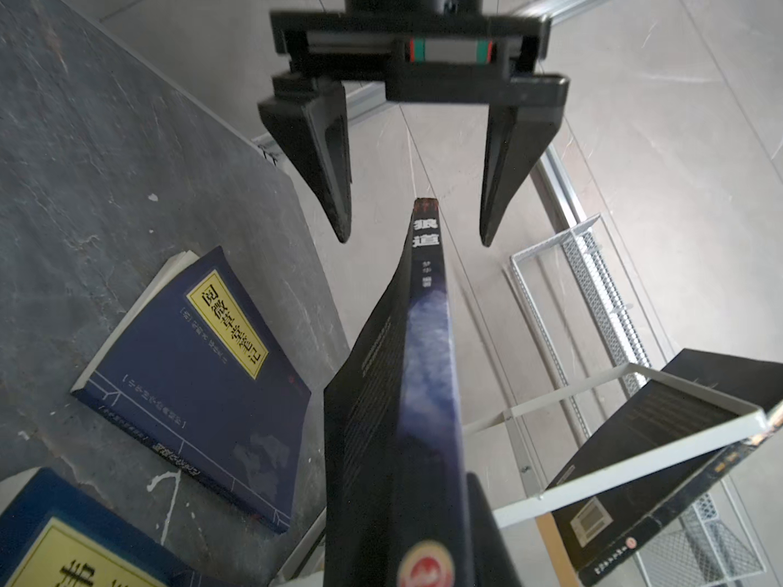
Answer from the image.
1. If someone behind the camera can't find the black book at (609, 523), should I say check to the left or right of the labelled navy book at (190, 376)?
Right
2. Which side of the black book at (609, 523) would I tap, left or right as seen in the image, to move it closer to the labelled navy book at (190, 376)?
Right
3. If the photo is trimmed a little at a time from the bottom, which of the black book at (609, 523) or the labelled navy book at (190, 376) gets cut off first?
The black book
